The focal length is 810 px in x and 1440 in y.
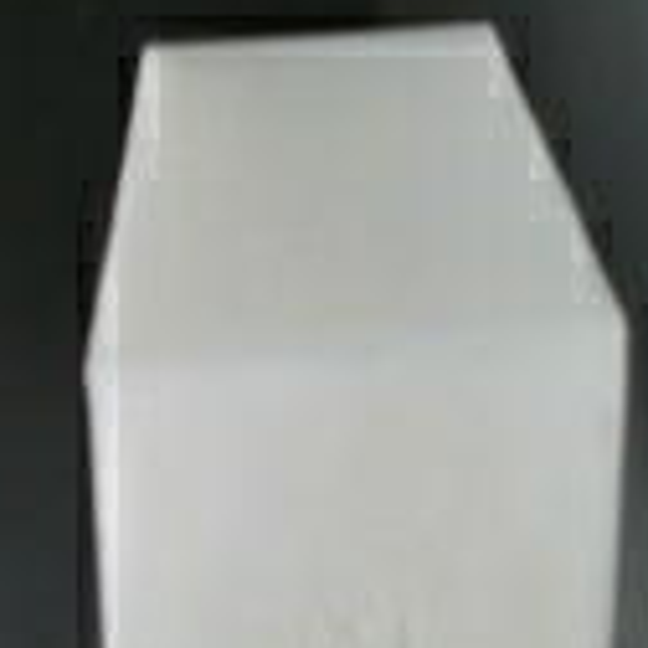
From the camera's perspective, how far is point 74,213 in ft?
0.325

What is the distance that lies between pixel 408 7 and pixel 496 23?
11mm

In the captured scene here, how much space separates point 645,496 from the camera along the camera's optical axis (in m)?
0.111

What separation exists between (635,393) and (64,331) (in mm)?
74

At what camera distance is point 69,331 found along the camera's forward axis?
10.1 cm

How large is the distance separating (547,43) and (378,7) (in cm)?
2.1

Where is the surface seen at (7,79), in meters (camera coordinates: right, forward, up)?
(-0.038, 0.096, 0.016)

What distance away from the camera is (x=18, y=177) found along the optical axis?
0.098 m

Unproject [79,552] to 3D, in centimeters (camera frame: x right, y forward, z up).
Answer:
(-3.2, 10.6, -1.7)

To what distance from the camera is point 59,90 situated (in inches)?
3.80

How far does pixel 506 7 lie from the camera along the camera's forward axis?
9.9cm

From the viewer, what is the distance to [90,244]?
10.0 cm

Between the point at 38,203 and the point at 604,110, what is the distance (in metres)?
0.070

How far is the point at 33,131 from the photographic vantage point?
0.319 feet

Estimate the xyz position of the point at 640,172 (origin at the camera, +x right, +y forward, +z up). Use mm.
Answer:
(39, 104, 11)

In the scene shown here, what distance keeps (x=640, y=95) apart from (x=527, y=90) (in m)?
0.014

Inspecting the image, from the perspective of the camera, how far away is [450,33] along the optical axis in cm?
9.9
